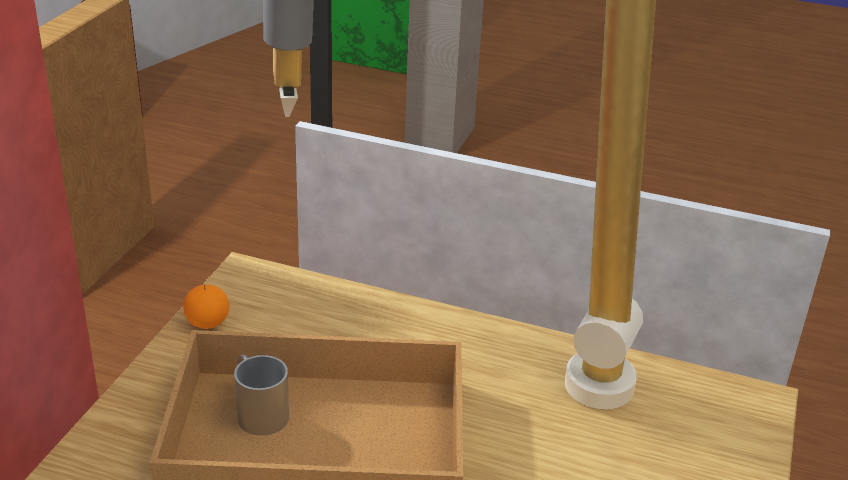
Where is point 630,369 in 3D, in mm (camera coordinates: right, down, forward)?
(296, 186, 1575)

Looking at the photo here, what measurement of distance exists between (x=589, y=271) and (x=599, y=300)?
486mm

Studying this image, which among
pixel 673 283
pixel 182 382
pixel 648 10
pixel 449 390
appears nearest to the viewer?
pixel 648 10

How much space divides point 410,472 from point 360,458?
0.442 ft

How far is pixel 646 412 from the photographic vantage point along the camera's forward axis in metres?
1.552

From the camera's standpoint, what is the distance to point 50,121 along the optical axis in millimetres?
1834

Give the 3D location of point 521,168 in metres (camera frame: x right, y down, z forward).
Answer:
(0.170, -0.125, 1.917)

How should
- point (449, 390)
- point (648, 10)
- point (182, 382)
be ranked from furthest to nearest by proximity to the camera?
1. point (449, 390)
2. point (182, 382)
3. point (648, 10)

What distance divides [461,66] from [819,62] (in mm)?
1937

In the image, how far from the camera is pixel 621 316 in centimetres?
148.9

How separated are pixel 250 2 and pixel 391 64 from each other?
77.4 cm

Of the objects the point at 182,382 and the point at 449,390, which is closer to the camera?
the point at 182,382

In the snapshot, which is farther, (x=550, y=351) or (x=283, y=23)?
(x=550, y=351)

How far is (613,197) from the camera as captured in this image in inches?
54.81

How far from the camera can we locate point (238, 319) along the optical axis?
1.692 meters

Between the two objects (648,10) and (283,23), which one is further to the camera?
(283,23)

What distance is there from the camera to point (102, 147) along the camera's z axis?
3164 mm

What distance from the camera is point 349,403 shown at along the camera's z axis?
5.047 feet

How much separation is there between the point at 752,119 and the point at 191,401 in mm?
3363

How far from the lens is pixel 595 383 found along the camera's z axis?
1.546 m

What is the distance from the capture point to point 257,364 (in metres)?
1.495

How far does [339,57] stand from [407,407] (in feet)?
10.848

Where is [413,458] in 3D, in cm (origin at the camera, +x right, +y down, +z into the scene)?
(-1.4, 28.9, 145.4)
